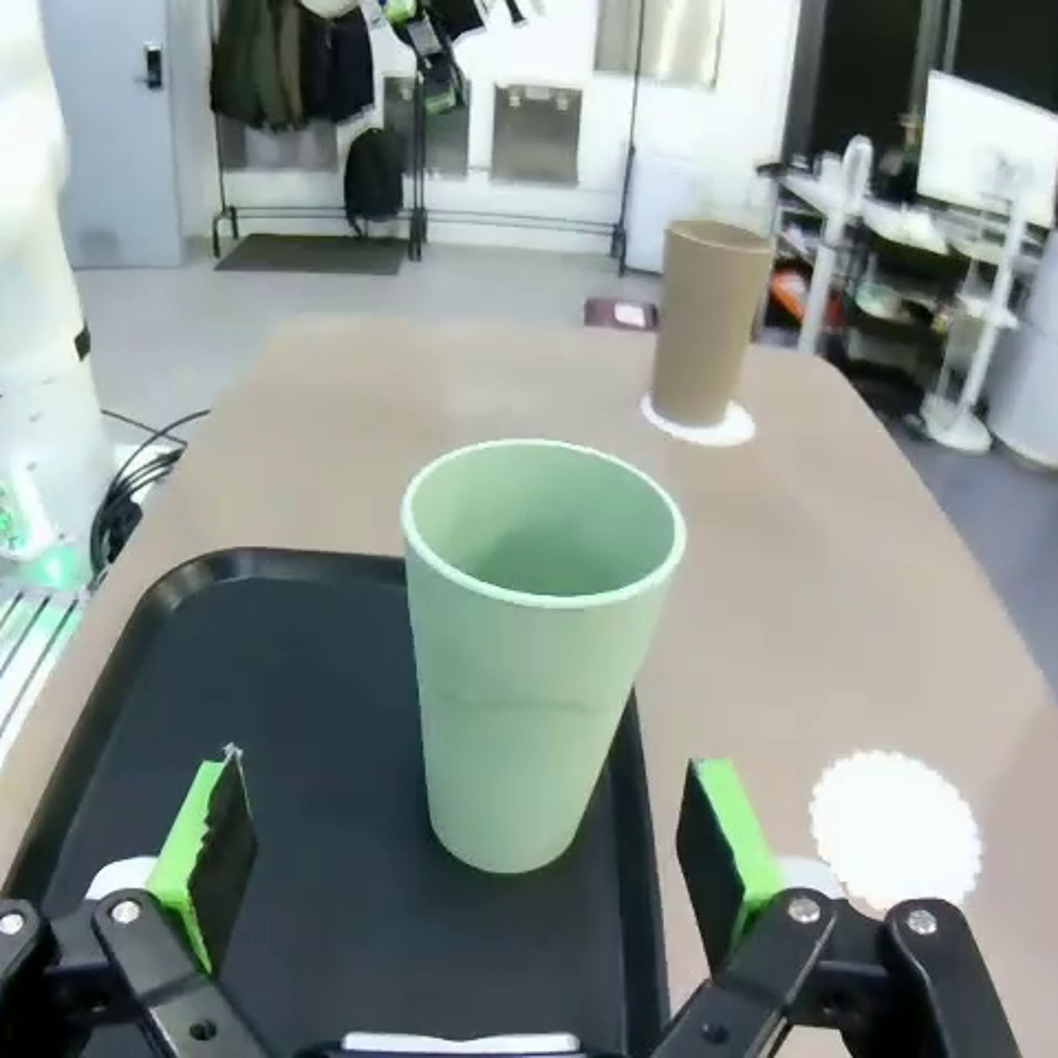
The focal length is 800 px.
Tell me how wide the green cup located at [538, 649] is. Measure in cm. Close to 7.5 centimeters.
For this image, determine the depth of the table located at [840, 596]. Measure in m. 0.464 meters.
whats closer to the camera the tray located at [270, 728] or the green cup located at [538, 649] The green cup is the nearer one.
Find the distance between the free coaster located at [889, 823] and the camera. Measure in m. About 0.329 meters from the camera.
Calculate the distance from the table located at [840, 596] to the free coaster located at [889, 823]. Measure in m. Around 0.174 meters, point to point.
